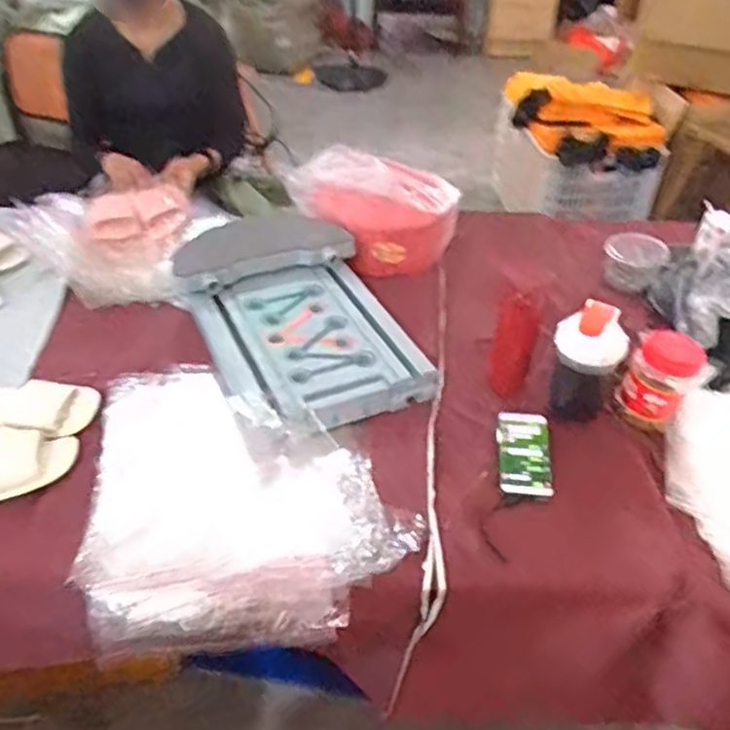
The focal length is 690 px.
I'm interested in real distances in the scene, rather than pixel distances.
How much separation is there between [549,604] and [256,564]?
0.388m

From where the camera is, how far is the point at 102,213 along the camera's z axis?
57.20 inches

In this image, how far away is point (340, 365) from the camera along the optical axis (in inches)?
44.17

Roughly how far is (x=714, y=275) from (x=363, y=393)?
707mm

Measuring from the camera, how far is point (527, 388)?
1147 millimetres

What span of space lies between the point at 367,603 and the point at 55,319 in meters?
0.818

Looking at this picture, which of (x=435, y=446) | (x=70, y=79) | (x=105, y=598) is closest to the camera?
(x=105, y=598)

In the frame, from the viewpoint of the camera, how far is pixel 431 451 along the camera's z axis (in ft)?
3.467

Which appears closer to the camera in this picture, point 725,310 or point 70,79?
point 725,310

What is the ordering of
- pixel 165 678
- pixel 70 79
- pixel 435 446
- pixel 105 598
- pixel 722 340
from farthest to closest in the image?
1. pixel 70 79
2. pixel 165 678
3. pixel 722 340
4. pixel 435 446
5. pixel 105 598

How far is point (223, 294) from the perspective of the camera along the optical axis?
1.245 m

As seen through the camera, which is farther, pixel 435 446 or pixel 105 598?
pixel 435 446

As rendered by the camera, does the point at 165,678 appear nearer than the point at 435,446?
No

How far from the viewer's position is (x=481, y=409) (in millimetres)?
1137

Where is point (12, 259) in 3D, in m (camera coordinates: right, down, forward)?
(-0.725, -0.217, 1.422)

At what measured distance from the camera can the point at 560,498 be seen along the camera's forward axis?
97.7 centimetres

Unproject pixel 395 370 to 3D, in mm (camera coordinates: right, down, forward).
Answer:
(49, 9, 1115)

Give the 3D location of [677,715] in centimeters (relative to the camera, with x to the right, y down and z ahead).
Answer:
(46.9, 52.5, 103.6)

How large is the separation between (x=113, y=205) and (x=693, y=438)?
1218 mm

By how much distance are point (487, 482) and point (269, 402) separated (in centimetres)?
34.4

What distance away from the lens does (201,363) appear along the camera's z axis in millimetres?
1190

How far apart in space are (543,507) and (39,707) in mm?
1139

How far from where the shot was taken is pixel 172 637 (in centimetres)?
86.1
